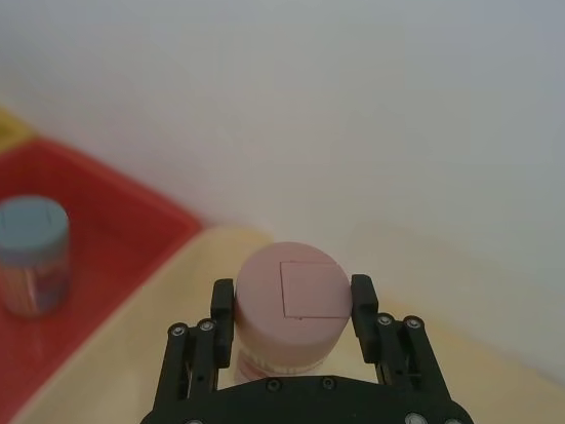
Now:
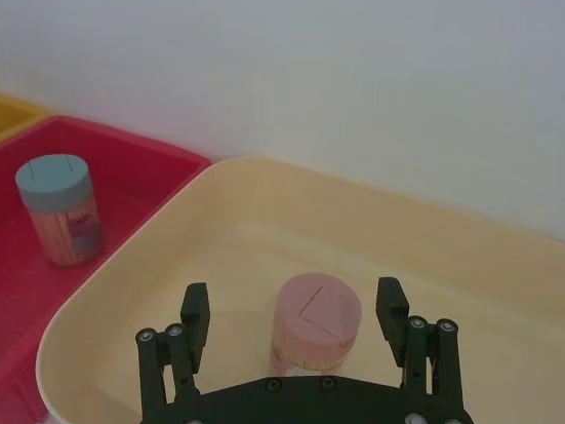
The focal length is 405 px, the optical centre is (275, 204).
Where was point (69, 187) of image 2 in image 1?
[44, 244]
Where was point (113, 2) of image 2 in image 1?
[125, 41]
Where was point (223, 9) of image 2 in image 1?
[244, 79]
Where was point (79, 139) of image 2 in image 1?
[59, 169]
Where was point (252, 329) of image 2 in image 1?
hidden
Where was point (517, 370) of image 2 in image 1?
out of view
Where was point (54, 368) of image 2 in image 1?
out of view
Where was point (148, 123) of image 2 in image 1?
[138, 166]
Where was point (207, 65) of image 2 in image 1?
[215, 127]
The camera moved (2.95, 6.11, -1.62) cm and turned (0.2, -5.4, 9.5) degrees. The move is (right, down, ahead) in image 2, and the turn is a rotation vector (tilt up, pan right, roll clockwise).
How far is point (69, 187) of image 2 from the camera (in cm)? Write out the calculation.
Match in image 1: (44, 244)
Lens distortion: small
Without the rotation = (44, 244) rotated by (-0.2, 5.4, -9.5) degrees = (101, 276)
Disparity in y = 276 − 187 = 89 px
Pixels from centre = 276 − 204 = 72 px
Depth = (focal length × move down − pixels from centre × move ahead) / disparity = (405 × 6.11 − 72 × (-1.62)) / 89 = (2474.55 − (-116.64)) / 89 = 2591.19 / 89 = 29.1 cm
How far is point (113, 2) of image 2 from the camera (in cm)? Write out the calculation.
Match in image 1: (125, 41)
Lens distortion: small
Without the rotation = (125, 41) rotated by (-0.2, 5.4, -9.5) degrees = (144, 71)
Disparity in y = 71 − 2 = 69 px
Pixels from centre = 71 − 204 = -133 px
Depth = (focal length × move down − pixels from centre × move ahead) / disparity = (405 × 6.11 − (-133) × (-1.62)) / 69 = (2474.55 − 215.46) / 69 = 2259.09 / 69 = 32.7 cm
